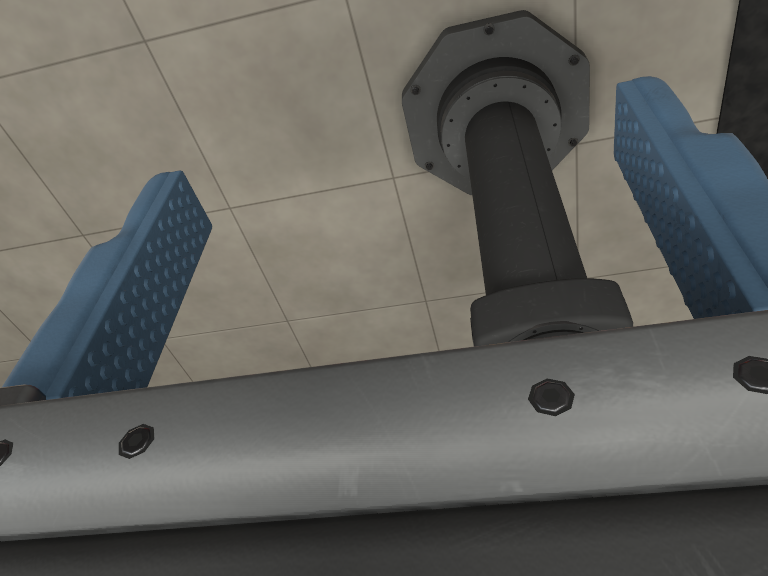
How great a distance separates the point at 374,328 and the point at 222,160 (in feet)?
2.607

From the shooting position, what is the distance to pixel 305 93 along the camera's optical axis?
146.0cm

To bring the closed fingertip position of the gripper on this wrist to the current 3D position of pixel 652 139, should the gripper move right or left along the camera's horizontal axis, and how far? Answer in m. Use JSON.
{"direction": "right", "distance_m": 0.051}

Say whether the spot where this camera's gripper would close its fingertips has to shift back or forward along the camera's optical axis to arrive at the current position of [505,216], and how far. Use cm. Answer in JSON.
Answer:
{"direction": "forward", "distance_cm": 86.6}

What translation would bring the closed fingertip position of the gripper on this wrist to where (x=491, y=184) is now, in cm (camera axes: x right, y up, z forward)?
(20.5, 16.7, 95.8)

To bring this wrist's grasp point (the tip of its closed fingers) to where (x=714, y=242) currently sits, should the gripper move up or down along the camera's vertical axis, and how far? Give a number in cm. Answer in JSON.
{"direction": "down", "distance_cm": 2.6}

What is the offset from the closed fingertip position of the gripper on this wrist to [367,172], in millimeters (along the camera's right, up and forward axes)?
(-49, 291, 1463)

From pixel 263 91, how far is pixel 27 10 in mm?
560

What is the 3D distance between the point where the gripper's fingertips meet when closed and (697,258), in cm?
7.9

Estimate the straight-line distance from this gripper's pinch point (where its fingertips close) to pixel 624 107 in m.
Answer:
0.057

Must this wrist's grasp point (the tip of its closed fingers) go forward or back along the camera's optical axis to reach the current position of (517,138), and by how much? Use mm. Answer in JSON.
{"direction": "forward", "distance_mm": 1036}

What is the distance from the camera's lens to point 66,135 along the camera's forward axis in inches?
61.65

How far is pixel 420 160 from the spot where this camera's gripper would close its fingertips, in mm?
1415

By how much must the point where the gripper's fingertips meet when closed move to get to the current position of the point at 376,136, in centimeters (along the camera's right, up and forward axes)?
(-2.2, 37.2, 138.5)

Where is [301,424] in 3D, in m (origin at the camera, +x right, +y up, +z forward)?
(-0.010, -0.016, 0.068)

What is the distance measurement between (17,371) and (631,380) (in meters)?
0.106

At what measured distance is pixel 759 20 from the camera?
1290 mm

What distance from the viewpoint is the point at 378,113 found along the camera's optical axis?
1491 mm

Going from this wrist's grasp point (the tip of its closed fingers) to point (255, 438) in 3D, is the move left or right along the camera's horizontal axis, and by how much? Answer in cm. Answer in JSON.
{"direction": "left", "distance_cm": 1.7}

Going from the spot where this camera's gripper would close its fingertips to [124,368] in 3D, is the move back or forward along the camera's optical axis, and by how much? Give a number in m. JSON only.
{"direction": "back", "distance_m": 0.032}
